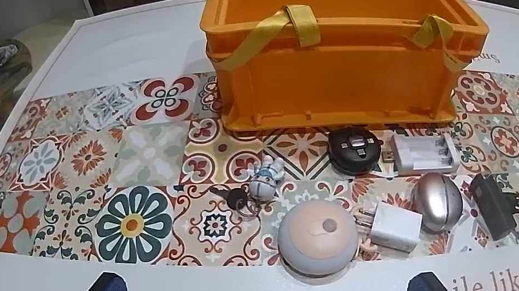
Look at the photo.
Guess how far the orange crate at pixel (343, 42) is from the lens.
29.5 centimetres
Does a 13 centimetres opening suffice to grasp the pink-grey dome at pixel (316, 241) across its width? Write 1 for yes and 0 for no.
1
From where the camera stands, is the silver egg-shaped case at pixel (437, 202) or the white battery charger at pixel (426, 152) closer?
the silver egg-shaped case
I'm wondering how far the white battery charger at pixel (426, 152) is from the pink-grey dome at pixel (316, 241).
18.0 centimetres
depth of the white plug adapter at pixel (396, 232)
28.9 centimetres
